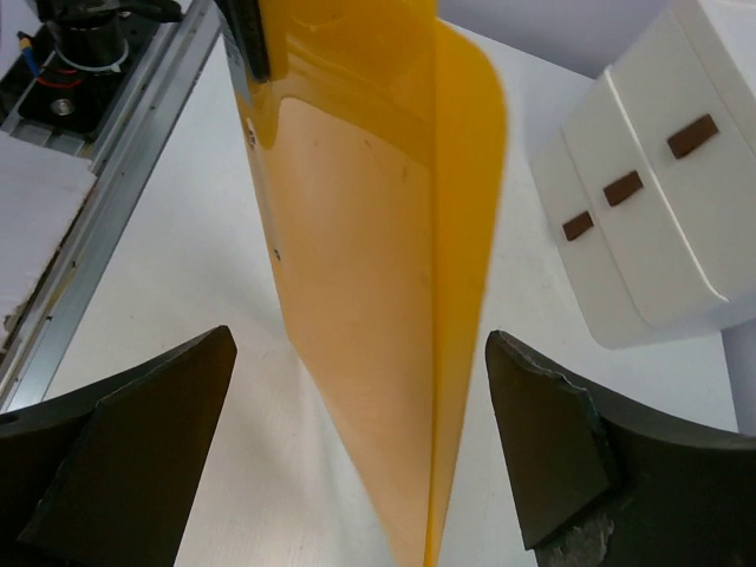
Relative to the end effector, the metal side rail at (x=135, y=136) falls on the left.
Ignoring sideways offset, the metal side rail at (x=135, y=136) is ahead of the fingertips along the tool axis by 342 millimeters.
